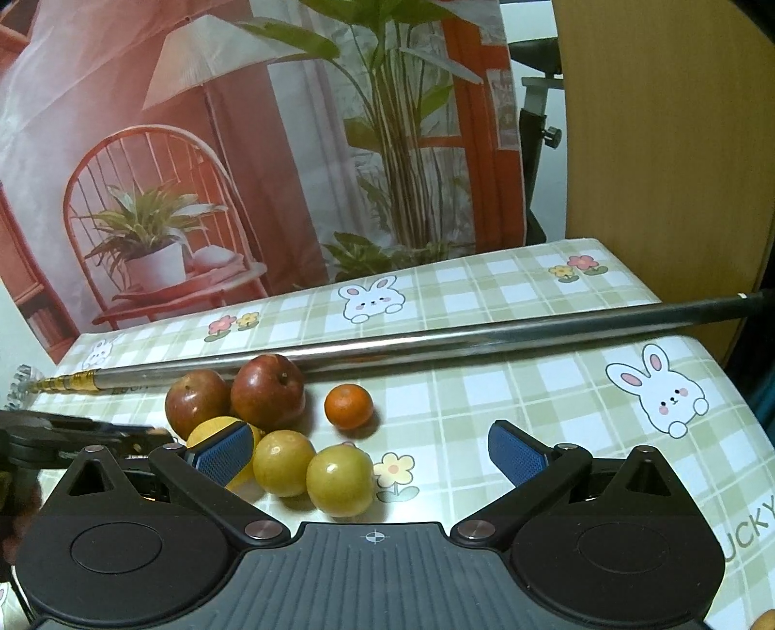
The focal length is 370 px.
Test: the orange width greater than 2 cm? (Y/N)

Y

If I'm looking through this camera, how far away is the apples? Report lengths in centimetres. A rough figure will do.

~27 cm

How far is the yellow-green plum at (338,479) located from the checked tablecloth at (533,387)? Report lengths in centimetres. A rough figure will do.

~17 cm

which one is more distant the checked tablecloth or the yellow-green plum

the checked tablecloth

